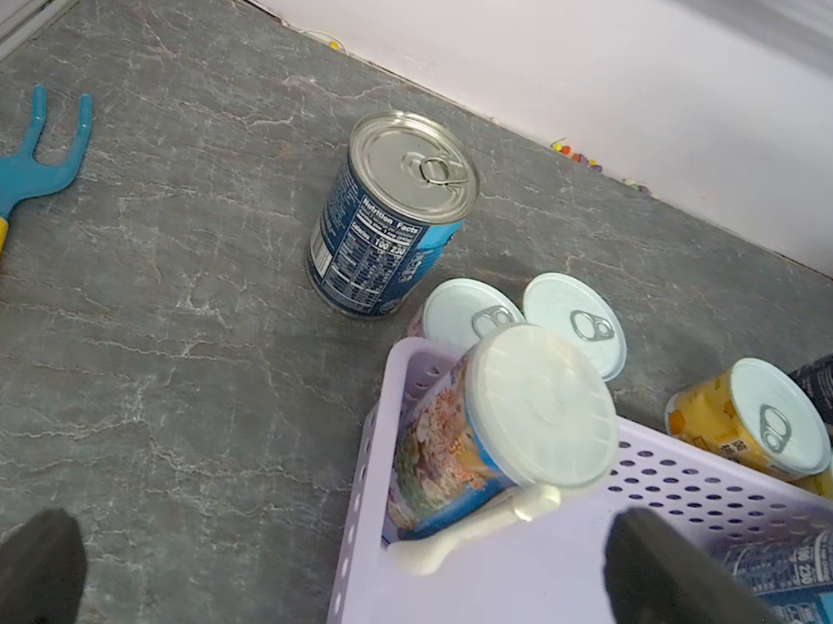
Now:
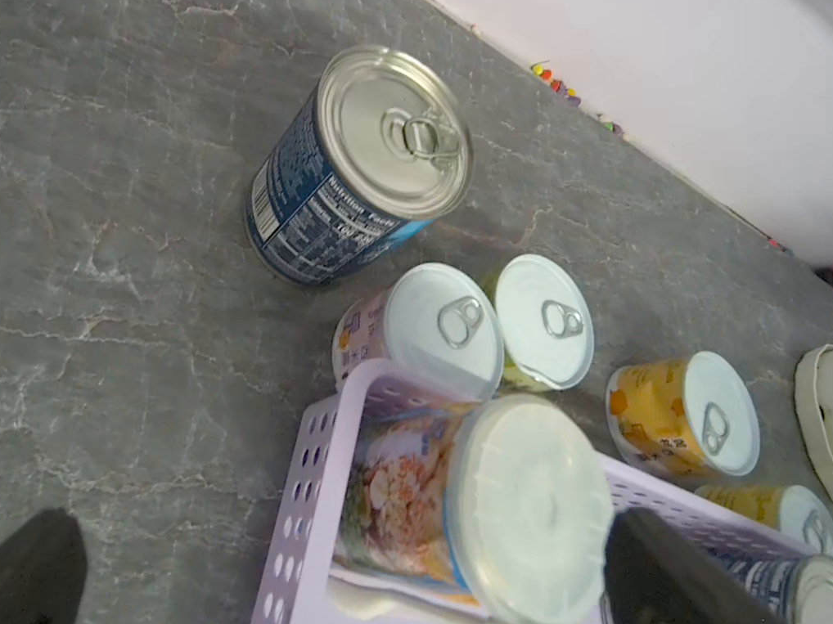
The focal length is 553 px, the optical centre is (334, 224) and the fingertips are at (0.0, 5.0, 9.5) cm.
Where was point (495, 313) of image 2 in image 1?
[524, 317]
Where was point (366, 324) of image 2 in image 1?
[411, 330]
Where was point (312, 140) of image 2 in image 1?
[349, 176]
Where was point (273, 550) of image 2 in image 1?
[346, 529]
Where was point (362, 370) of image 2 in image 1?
[401, 346]
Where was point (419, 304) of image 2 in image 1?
[454, 310]
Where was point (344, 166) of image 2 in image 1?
[374, 191]
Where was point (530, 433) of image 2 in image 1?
[531, 346]
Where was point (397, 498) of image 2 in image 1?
[436, 425]
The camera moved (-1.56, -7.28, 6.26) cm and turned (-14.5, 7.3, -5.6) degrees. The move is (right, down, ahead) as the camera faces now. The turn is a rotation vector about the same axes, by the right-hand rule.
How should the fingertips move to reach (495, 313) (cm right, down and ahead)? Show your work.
Same point in image 1: (524, 317)
Lens distortion: small
Without the rotation = (524, 317) rotated by (14.5, -7.3, 5.6) degrees = (443, 189)
Disparity in y = 189 - 313 = -124 px
Pixels from centre = 189 - 224 = -35 px
Depth = (focal length * move down - pixels from centre * move ahead) / disparity = (553 * (-7.28) - (-35) * 6.26) / (-124) = (-4025.84 - (-219.1)) / (-124) = -3806.74 / (-124) = 30.7 cm
Right of the camera ≈ 8.9 cm
Down from the camera ≈ 4.6 cm
Offset = (right, down, depth) - fingertips = (8.9, 4.6, 30.7) - (0.0, 5.0, 9.5) = (8.9, -0.4, 21.2) cm
If I closed now, would that point be between the fingertips? no
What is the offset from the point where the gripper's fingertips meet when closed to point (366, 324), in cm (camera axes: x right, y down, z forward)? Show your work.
Same point in image 1: (411, 330)
Lens distortion: small
Without the rotation = (411, 330) rotated by (14.5, -7.3, 5.6) degrees = (335, 192)
Disparity in y = 192 - 324 = -132 px
Pixels from centre = 192 - 224 = -32 px
Depth = (focal length * move down - pixels from centre * move ahead) / disparity = (553 * (-7.28) - (-32) * 6.26) / (-132) = (-4025.84 - (-200.32)) / (-132) = -3825.52 / (-132) = 29.0 cm
Right of the camera ≈ 1.7 cm
Down from the camera ≈ 4.9 cm
Offset = (right, down, depth) - fingertips = (1.7, 4.9, 29.0) - (0.0, 5.0, 9.5) = (1.7, -0.1, 19.5) cm
If I closed now, would that point be between the fingertips? no
